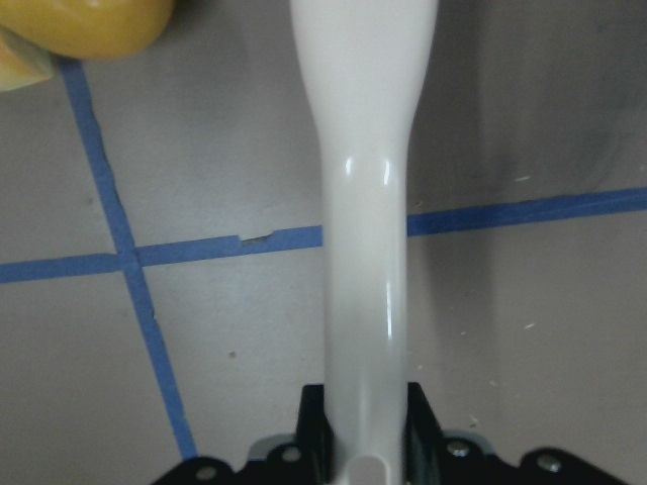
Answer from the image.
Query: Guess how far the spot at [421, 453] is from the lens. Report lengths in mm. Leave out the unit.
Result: 124
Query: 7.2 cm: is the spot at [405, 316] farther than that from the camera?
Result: yes
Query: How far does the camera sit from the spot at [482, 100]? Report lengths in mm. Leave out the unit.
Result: 184
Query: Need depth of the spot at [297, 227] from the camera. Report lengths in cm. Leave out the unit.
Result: 20.8
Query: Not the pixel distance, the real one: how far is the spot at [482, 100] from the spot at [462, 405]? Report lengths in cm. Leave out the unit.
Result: 14.5
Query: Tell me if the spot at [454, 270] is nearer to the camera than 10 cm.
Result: no
